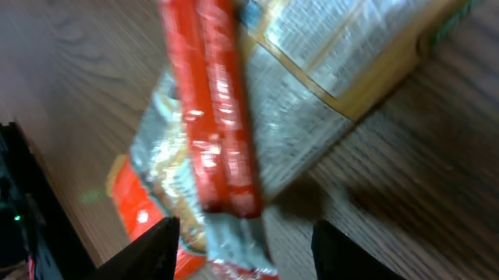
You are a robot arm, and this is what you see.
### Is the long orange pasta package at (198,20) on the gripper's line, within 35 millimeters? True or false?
False

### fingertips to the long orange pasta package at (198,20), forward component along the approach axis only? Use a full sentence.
To be level with the long orange pasta package at (198,20), the gripper must still advance 23 millimeters.

